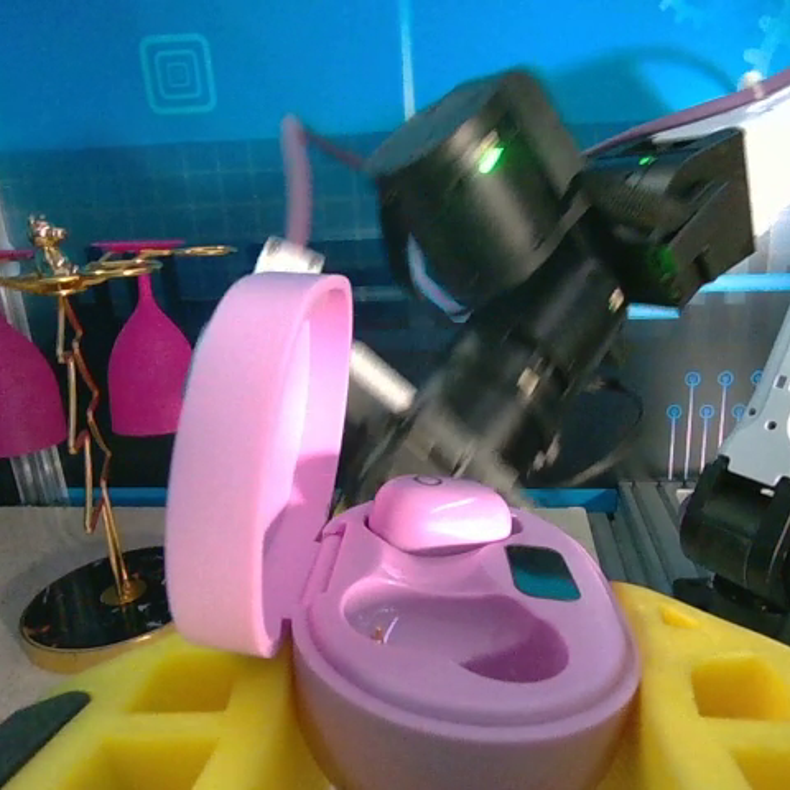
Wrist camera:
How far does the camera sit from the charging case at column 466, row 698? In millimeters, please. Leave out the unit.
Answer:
57
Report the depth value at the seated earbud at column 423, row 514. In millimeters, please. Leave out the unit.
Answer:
83
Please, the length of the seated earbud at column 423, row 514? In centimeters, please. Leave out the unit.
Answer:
1.9
